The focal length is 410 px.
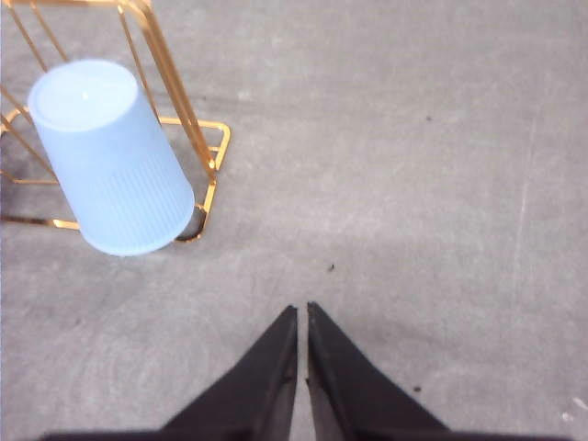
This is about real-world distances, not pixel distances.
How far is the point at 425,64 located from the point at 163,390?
39.2 cm

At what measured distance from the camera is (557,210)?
0.344 metres

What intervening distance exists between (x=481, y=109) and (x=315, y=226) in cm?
20.6

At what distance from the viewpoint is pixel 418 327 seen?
0.985ft

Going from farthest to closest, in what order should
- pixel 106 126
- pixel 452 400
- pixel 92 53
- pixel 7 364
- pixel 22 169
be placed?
pixel 92 53
pixel 22 169
pixel 7 364
pixel 452 400
pixel 106 126

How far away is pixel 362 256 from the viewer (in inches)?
13.04

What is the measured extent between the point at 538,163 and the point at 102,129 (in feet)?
1.141

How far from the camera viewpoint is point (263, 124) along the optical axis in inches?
16.08

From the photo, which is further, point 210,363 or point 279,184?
point 279,184

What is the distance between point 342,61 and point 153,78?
204mm

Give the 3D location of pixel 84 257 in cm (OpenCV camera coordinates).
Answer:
(-17.7, 3.1, 34.1)

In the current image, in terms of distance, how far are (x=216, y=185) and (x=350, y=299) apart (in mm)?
157

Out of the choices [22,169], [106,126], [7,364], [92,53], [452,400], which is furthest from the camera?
[92,53]

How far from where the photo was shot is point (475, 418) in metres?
0.269

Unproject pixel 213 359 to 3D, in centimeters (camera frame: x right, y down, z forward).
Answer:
(-6.3, 9.9, 29.5)

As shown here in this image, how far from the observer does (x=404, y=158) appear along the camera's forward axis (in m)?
0.379

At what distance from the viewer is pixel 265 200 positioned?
1.189ft

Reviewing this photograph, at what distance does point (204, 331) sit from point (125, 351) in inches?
2.25

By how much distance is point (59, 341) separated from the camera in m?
0.307

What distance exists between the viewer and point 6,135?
0.416 meters

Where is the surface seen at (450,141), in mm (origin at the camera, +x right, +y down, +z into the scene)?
(138, -73, 387)

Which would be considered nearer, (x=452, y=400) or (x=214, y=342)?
(x=452, y=400)

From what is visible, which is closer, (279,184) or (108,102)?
(108,102)
